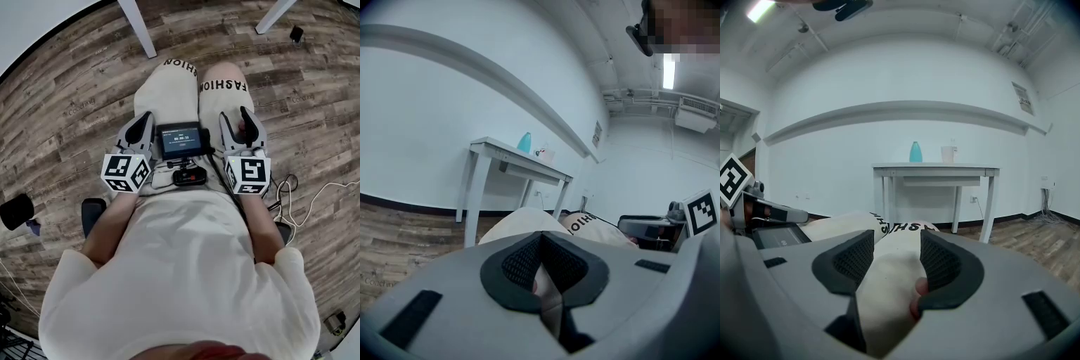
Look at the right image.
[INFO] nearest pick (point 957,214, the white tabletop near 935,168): the white tabletop near 935,168
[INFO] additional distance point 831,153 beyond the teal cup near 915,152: 606 mm
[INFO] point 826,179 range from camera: 1270 mm
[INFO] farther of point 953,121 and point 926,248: point 953,121
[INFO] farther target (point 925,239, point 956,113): point 956,113
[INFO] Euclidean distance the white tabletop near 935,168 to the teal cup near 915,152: 156 mm
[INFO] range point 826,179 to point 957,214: 1687 mm
